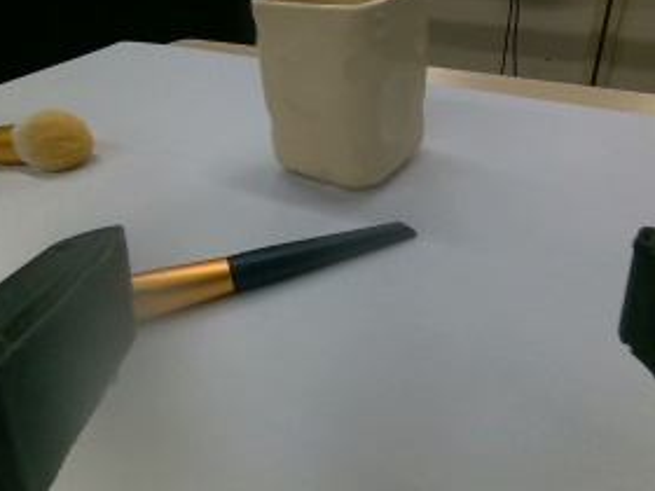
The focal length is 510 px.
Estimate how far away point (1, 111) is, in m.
0.483
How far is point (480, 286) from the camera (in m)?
0.232
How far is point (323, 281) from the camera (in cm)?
24.4
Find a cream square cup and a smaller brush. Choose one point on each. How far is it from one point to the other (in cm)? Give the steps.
Cream square cup: at (342, 75), depth ≈ 26.4 cm
Smaller brush: at (267, 263), depth ≈ 24.1 cm
Gap in the image plane ≈ 10.1 cm
Depth gap = 26.4 - 24.1 = 2.3 cm
Straight-line distance = sqrt(gap in the image plane^2 + depth gap^2) = sqrt(10.1^2 + 2.3^2) = 10.4 cm
